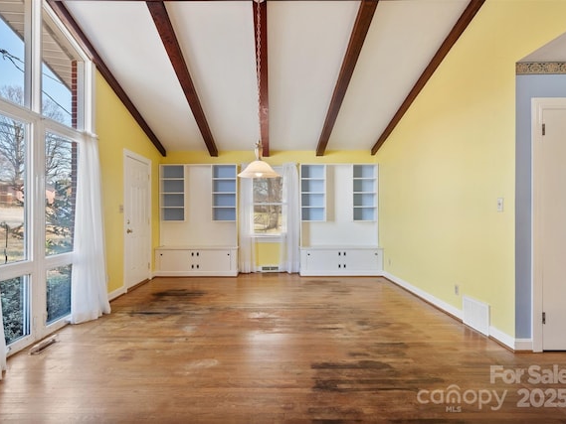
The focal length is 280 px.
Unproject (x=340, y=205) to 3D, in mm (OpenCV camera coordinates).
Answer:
(1191, -147, 5895)

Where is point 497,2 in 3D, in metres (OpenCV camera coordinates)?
(2.01, -1.97, 2.71)

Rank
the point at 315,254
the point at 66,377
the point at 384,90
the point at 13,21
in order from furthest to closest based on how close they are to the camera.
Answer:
the point at 315,254, the point at 384,90, the point at 13,21, the point at 66,377

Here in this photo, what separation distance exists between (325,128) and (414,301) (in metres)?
3.06

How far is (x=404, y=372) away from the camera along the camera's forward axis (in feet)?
7.25

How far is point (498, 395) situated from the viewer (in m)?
1.98

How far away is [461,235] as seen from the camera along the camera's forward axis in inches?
130

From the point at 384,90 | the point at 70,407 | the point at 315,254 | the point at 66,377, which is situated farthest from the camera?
the point at 315,254

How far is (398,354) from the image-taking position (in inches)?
97.9

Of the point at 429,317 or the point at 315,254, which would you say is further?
the point at 315,254

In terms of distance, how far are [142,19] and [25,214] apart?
94.0 inches

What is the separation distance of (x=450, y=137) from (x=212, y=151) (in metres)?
4.04

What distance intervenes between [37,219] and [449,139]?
461 centimetres

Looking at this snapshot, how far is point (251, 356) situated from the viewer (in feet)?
7.95

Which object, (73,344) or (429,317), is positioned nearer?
(73,344)

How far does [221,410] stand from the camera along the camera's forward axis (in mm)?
1770

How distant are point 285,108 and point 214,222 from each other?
8.91ft

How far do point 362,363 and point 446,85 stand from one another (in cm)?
331

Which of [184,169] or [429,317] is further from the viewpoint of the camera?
[184,169]

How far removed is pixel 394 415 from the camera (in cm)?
175

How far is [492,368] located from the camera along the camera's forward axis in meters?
2.30

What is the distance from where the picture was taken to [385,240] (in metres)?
5.49

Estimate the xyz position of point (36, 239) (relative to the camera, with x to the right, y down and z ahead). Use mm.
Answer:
(-2455, 276, 2730)
